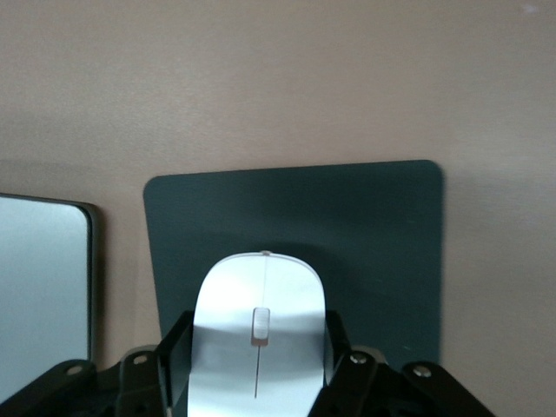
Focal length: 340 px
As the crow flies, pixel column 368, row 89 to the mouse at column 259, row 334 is 0.128 metres.
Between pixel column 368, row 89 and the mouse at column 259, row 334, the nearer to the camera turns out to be the mouse at column 259, row 334.
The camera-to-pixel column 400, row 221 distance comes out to 0.177 metres.
